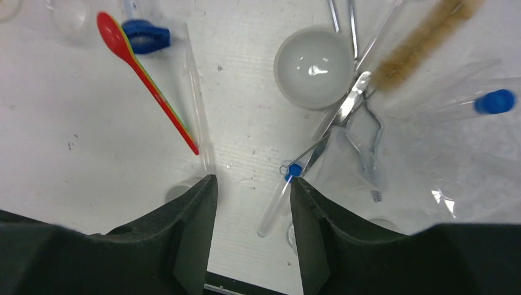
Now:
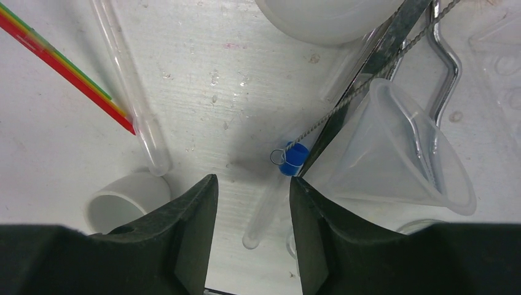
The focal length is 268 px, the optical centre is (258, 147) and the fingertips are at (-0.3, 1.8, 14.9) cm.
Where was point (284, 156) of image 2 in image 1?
[288, 170]
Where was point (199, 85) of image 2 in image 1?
[241, 127]
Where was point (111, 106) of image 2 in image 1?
[188, 135]
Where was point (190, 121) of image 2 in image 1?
[232, 148]
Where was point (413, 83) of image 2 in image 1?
[359, 131]
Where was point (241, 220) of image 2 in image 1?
[256, 217]
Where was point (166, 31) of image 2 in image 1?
[227, 97]
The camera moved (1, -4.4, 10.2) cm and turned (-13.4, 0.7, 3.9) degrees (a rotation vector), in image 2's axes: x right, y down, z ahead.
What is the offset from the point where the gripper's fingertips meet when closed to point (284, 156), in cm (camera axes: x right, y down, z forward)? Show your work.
Same point in image 1: (288, 170)
Lens distortion: small
With the camera's turn undone = (288, 170) rotated by (13.4, -0.7, -3.9) degrees = (284, 105)
Disparity in y = 105 - 156 = -51 px
Pixels from centre = 105 - 147 = -42 px
Depth = (focal length · move down - pixels from centre · move ahead) / disparity = (268 · (-4.4) - (-42) · 10.2) / (-51) = (-1179.2 - (-428.4)) / (-51) = -750.8 / (-51) = 14.7 cm
Right of the camera = (x - centre x) · depth / focal length = (284 - 258) · 14.7 / 268 = 1.4 cm
Down from the camera = (y - centre y) · depth / focal length = (156 - 147) · 14.7 / 268 = 0.5 cm
From the fingertips = (right, down, depth) - fingertips = (1.4, 0.5, 14.7) - (-0.3, 1.8, 14.9) = (1.7, -1.3, -0.2) cm
Between the fingers? maybe
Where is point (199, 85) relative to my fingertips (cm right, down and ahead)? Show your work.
Same point in image 1: (241, 127)
Lens distortion: small
With the camera's turn undone = (241, 127) rotated by (13.4, -0.7, -3.9) degrees = (233, 63)
Disparity in x = 233 - 199 = 34 px
Pixels from centre = 233 - 258 = -25 px
Depth = (focal length · move right - pixels from centre · move ahead) / disparity = (268 · 1 - (-25) · 10.2) / 34 = (268 - (-255)) / 34 = 523 / 34 = 15.4 cm
Right of the camera = (x - centre x) · depth / focal length = (199 - 258) · 15.4 / 268 = -3.4 cm
Down from the camera = (y - centre y) · depth / focal length = (85 - 147) · 15.4 / 268 = -3.6 cm
From the fingertips = (right, down, depth) - fingertips = (-3.4, -3.6, 15.4) - (-0.3, 1.8, 14.9) = (-3.1, -5.4, 0.5) cm
Between the fingers? no
